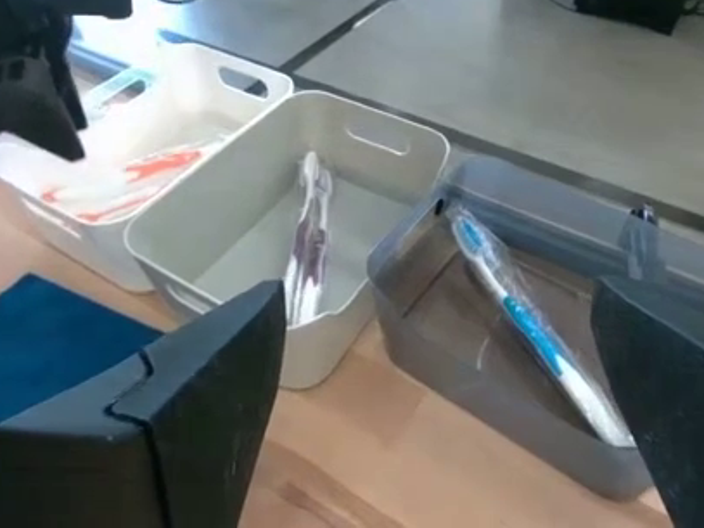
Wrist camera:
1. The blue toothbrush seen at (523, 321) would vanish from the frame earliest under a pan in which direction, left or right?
Left.
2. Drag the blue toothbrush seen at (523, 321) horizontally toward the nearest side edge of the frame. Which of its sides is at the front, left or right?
Right.
